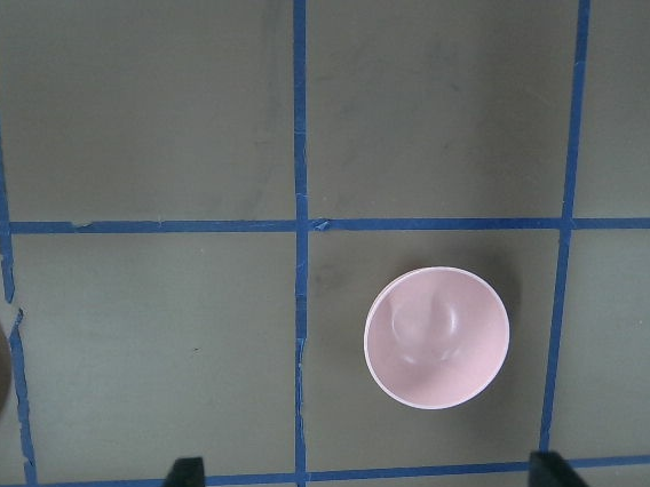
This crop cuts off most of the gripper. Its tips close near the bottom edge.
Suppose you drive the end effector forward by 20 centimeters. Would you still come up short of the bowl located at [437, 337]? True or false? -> True.
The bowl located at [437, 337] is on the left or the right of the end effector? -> Right.
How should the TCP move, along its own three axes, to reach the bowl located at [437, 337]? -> Right: 8.7 centimeters, down: 3.0 centimeters, forward: 31.3 centimeters.
